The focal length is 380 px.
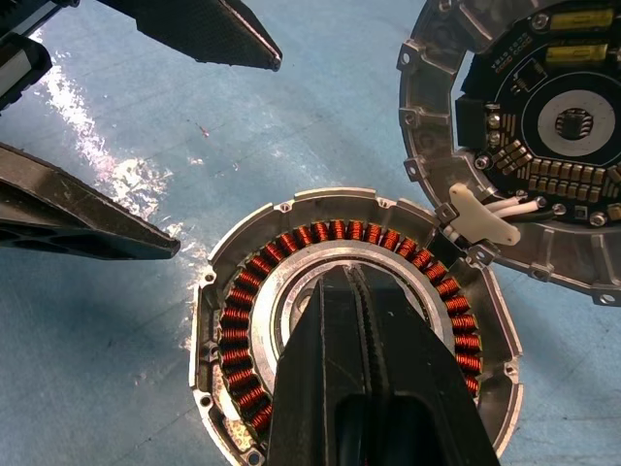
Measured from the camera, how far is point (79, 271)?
15.1 centimetres

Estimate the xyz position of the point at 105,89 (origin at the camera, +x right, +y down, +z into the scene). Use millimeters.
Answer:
(-110, -79, 210)

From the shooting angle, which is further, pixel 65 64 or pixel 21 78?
pixel 65 64

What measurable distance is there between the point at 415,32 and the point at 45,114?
0.19 m

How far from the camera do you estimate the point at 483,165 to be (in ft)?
0.38

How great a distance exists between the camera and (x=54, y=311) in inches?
5.62

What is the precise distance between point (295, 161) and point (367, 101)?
6.6 cm

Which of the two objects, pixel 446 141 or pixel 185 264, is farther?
pixel 185 264

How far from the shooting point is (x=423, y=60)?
10.6 centimetres

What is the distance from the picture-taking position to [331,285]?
0.08 m

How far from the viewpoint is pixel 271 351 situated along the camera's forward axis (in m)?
0.12

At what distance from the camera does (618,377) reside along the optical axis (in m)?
0.15

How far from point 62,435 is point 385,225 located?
0.425ft

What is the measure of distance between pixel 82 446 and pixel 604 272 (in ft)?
0.53

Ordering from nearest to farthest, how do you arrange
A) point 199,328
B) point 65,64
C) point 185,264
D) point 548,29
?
point 548,29, point 199,328, point 185,264, point 65,64

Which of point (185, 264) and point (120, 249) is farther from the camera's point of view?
point (185, 264)

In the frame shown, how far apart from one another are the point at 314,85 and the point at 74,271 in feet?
0.53

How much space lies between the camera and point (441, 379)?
6.3 cm

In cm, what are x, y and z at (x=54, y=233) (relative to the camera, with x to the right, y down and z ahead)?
(-6.3, 0.0, 9.5)

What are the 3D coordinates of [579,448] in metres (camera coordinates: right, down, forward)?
(0.097, 0.076, 0.133)

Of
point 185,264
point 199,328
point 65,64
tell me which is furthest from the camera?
point 65,64

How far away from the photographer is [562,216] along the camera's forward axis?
0.10 m

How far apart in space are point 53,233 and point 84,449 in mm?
74
